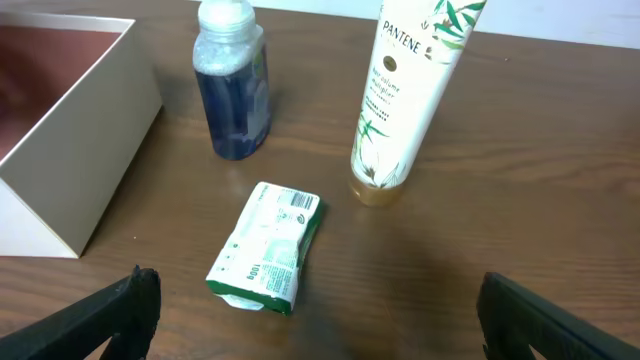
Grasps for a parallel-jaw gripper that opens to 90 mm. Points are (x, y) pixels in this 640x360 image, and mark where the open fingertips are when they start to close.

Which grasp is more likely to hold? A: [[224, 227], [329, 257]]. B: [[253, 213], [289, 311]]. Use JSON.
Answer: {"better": "A", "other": "too_narrow"}

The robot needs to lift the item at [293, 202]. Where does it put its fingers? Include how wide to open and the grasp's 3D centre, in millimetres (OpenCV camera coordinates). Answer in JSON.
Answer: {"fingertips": [[224, 239], [321, 266]], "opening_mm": 74, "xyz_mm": [-32, 53, 234]}

